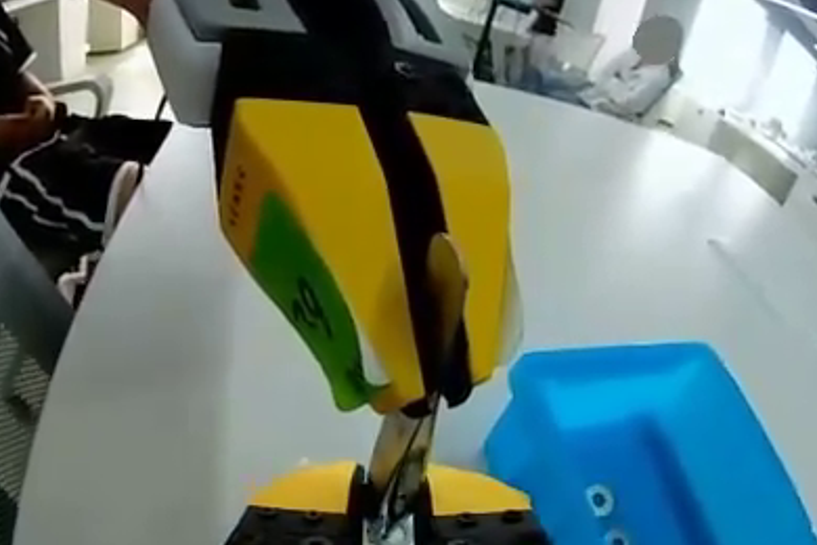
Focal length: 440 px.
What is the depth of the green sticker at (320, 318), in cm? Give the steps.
Actual size ≈ 3.1 cm
Edges: (259, 223), (370, 395)
Apparent size = sqrt((370 - 259)^2 + (395 - 223)^2) = 205 px
Depth = focal length * actual size / apparent size = 440 * 3.1 / 205 = 6.7 cm
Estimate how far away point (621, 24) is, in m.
3.22
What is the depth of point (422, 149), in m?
0.07
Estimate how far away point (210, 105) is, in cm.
7.5
